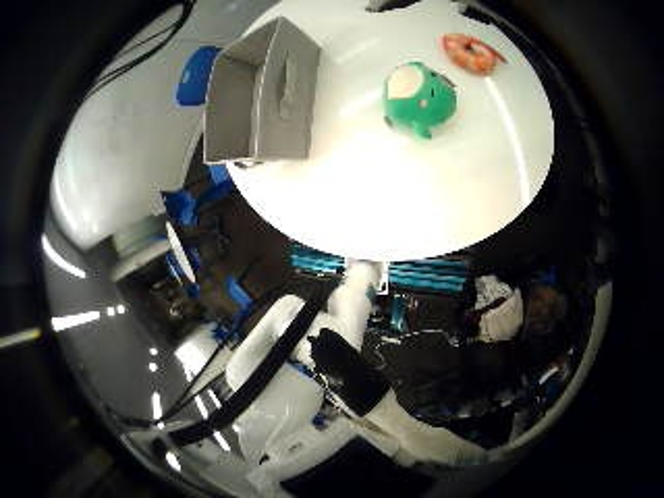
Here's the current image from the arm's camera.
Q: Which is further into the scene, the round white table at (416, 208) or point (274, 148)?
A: round white table at (416, 208)
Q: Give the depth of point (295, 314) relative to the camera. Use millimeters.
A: 246
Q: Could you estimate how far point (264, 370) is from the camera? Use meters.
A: 0.16
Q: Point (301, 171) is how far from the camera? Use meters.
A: 0.38
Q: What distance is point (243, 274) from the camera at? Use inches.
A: 70
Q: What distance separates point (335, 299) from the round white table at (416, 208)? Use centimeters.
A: 25
